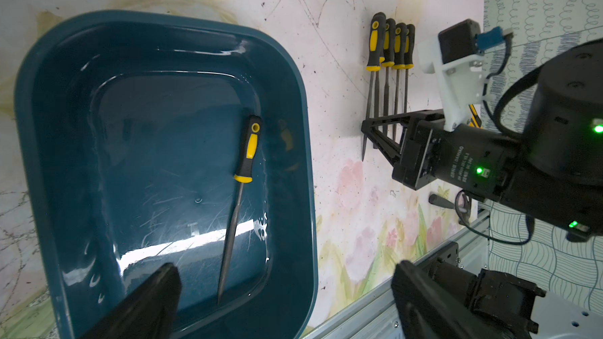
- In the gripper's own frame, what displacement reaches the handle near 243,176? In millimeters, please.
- Using the gripper's own axes, the move from the fingertips to the handle near 243,176 is 42 mm left, 33 mm down and 119 mm forward.
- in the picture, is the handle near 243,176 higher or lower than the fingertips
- The handle near 243,176 is higher in the picture.
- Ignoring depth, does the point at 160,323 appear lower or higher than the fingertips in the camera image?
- The point at 160,323 is lower in the camera image.
